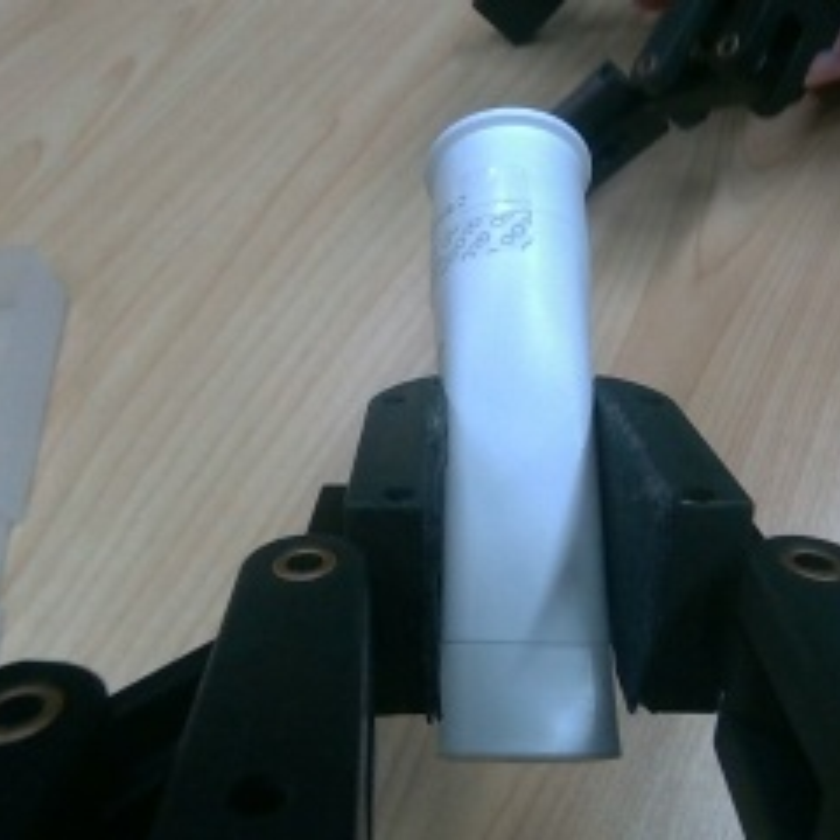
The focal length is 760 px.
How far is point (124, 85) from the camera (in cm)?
27.2
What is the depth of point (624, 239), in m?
0.210
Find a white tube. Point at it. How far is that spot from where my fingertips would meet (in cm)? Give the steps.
Where the fingertips would meet: pixel (509, 471), depth ~ 11.4 cm
White tube: pixel (516, 435), depth ~ 9.6 cm
Forward = object depth - fingertip depth = 9.6 - 11.4 = -1.8 cm
Right of the fingertips ~ -0.1 cm
Down from the fingertips ~ -0.6 cm
Distance = sqrt(forward**2 + right**2 + down**2) = sqrt((-1.8)**2 + (-0.1)**2 + (-0.6)**2) = 1.9 cm
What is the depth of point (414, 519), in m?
0.077
